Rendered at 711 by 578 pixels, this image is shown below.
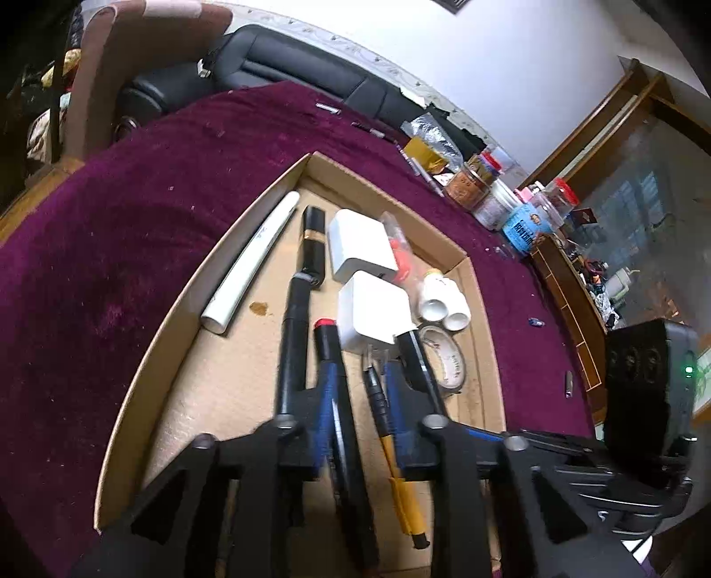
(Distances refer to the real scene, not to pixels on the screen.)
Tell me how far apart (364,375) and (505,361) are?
0.215 metres

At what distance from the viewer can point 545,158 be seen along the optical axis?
1.440 metres

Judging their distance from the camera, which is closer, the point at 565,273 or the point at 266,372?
the point at 266,372

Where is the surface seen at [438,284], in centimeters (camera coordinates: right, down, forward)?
(7.0, -1.3, 22.4)

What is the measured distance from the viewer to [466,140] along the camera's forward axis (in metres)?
1.366

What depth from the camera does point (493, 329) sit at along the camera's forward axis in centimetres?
30.3

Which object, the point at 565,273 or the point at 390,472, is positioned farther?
the point at 565,273

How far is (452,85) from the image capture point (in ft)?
3.921

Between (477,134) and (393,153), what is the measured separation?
142.0cm

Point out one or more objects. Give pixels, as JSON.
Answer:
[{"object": "yellow pen", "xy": [390, 449]}]

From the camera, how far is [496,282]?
1.302ft

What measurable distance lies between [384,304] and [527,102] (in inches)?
77.40

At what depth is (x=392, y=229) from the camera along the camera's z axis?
0.231 metres

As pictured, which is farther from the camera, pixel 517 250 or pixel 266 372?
pixel 517 250

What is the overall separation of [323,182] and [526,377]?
33.2 cm

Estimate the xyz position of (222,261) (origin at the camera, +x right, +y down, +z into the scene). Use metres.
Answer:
(-0.068, -0.020, 0.126)

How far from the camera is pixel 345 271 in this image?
186mm

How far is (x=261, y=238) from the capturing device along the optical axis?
16.2 centimetres
